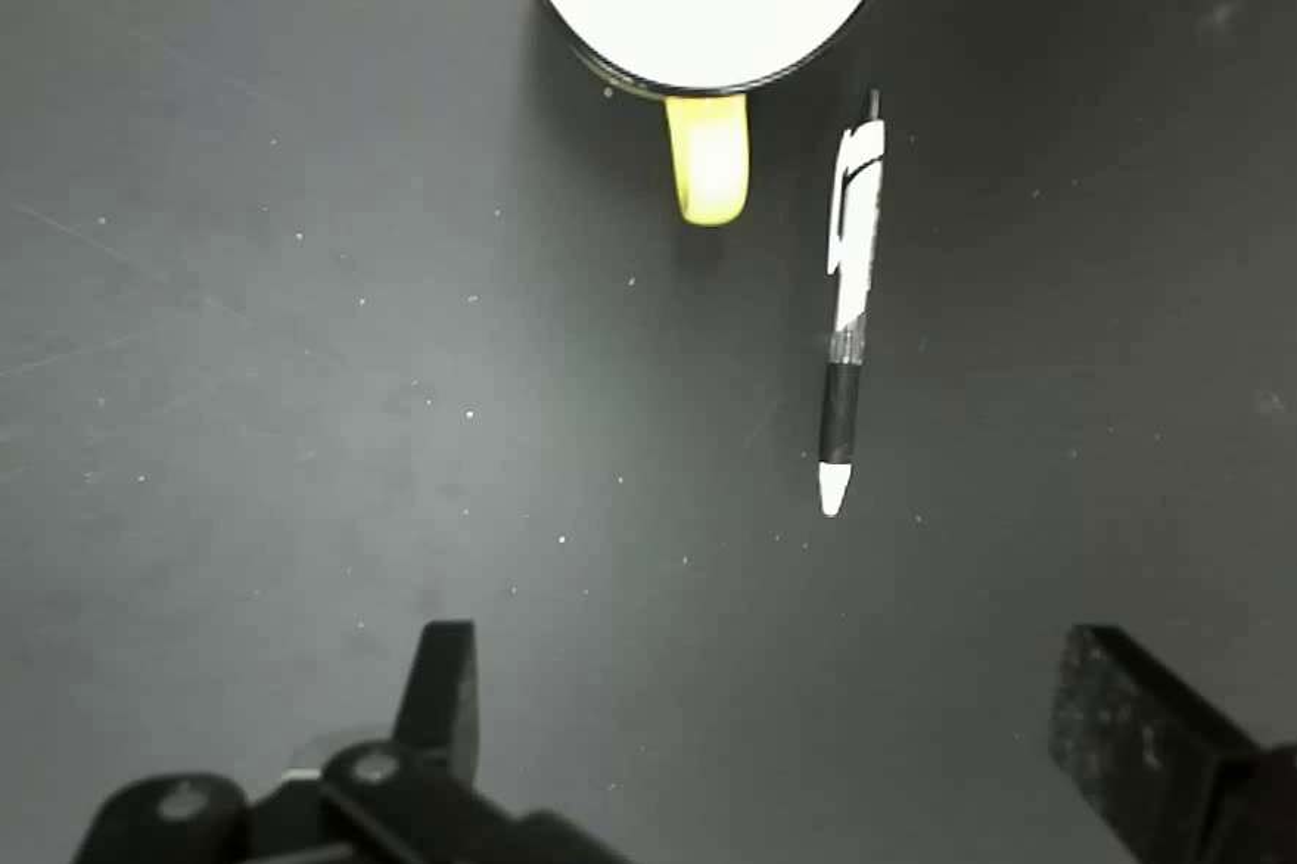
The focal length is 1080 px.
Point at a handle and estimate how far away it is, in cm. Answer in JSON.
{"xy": [711, 162], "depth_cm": 28.6}
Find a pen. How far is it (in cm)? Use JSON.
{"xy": [854, 302], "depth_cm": 36.2}
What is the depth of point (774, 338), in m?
0.37
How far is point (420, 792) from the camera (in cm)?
11.1
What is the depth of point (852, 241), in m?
0.36
